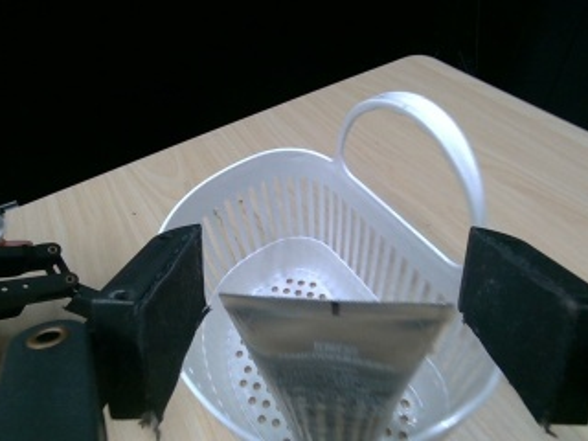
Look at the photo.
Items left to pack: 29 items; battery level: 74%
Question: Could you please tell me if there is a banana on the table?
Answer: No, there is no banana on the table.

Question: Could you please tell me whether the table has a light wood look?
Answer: Yes, the table has a light wood-grain surface.

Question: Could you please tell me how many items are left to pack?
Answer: 29 items

Question: camera to the spot at pixel (223, 346) distance pls
(Unit: cm)
Answer: 23.9 cm

Question: Depth-wise, how much farther is the white slotted plastic basket at pixel (291, 212) than the spot at pixel (405, 291) in cm?
Answer: 5.1 cm

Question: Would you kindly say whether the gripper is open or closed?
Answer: It is open.

